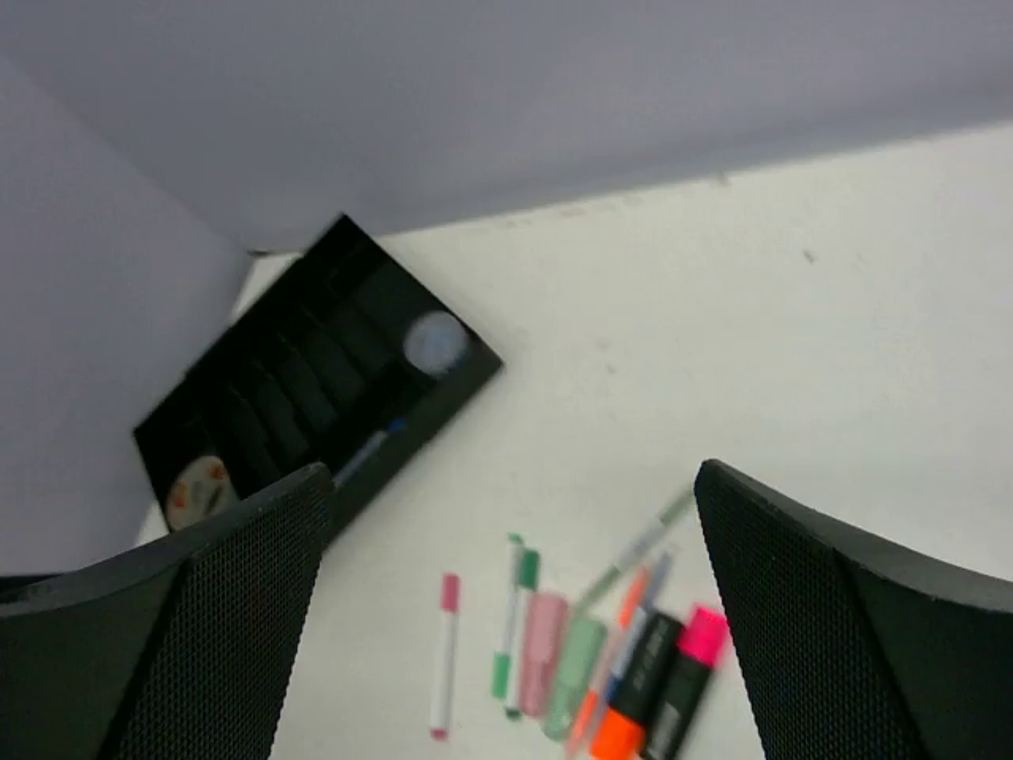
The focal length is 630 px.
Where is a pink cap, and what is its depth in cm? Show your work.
Position in the image: (701, 642)
Edge pixels: (694, 657), (716, 613)
Apparent size = √((716 - 694)² + (657 - 613)²) = 49 px
True size ≈ 3.2 cm
Distance from the camera = focal length × true size / apparent size = 630 × 3.2 / 49 = 41.1 cm
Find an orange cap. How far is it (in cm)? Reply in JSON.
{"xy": [621, 737], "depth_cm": 40.2}
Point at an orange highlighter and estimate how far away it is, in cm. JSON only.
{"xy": [635, 592], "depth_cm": 44.8}
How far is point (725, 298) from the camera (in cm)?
52.4
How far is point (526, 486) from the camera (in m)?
0.527
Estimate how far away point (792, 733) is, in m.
0.100
